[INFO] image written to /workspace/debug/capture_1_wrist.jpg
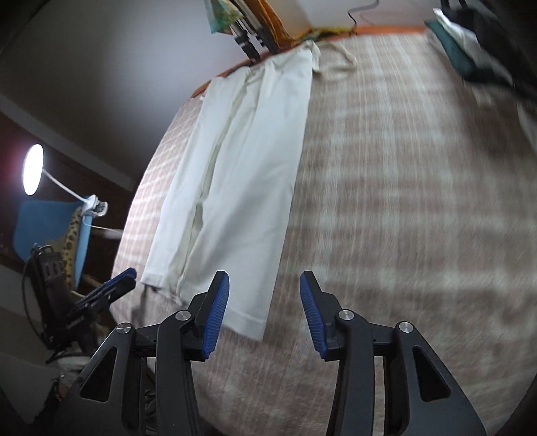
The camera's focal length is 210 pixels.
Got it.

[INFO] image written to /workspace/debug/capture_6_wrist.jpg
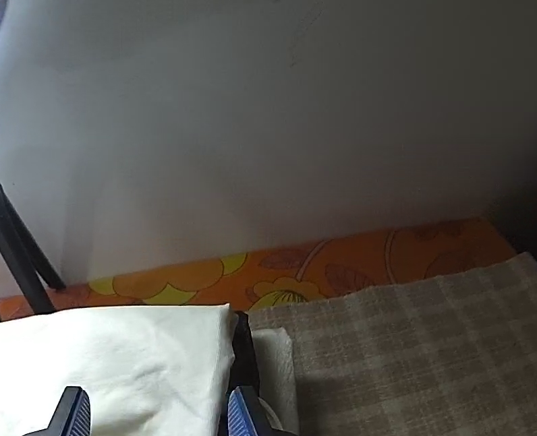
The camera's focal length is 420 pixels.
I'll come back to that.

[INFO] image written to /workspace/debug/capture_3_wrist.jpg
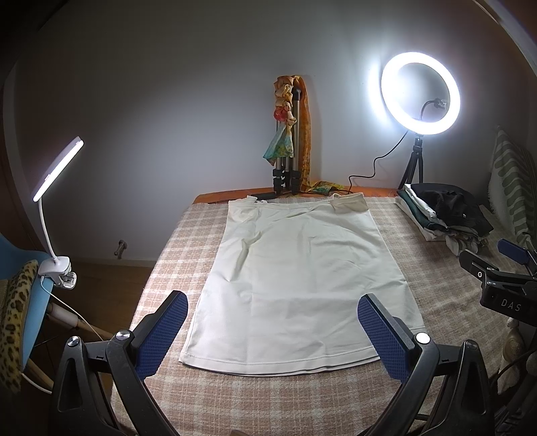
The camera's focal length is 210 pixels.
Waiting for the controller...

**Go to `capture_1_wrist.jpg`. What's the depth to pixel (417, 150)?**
12.5 cm or so.

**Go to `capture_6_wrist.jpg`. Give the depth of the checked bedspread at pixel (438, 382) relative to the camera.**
About 27.6 cm.

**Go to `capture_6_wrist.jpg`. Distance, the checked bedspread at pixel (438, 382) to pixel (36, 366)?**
About 27.2 cm apart.

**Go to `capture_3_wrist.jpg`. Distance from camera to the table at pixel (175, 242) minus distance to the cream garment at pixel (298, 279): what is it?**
The table at pixel (175, 242) is 10.7 cm farther back.

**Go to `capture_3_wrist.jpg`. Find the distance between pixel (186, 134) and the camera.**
Approximately 52.9 cm.

